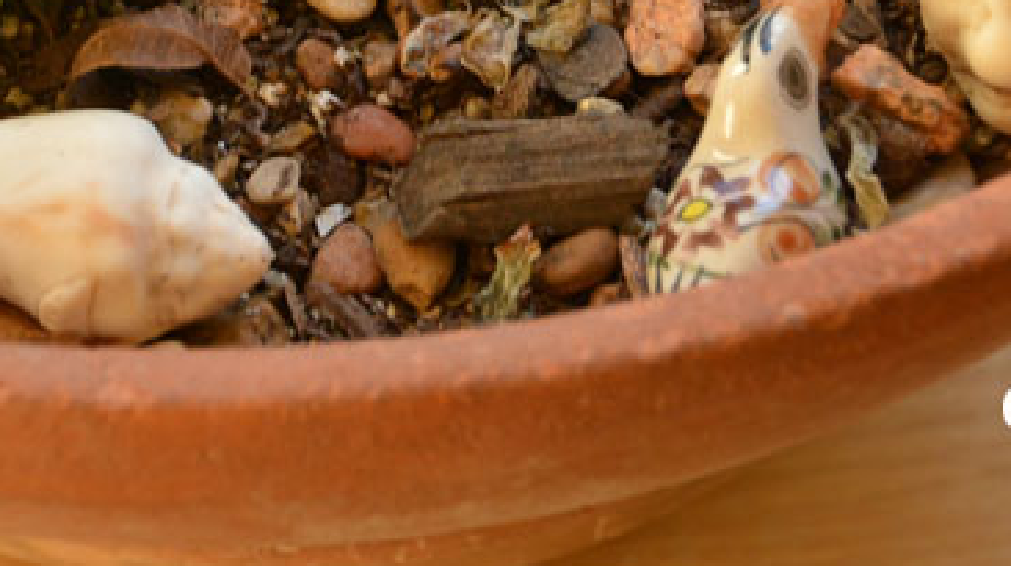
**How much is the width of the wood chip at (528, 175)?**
1.1 cm

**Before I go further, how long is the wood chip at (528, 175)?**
2.8 cm

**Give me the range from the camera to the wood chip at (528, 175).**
32.4 cm

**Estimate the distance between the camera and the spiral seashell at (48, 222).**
31.2 cm

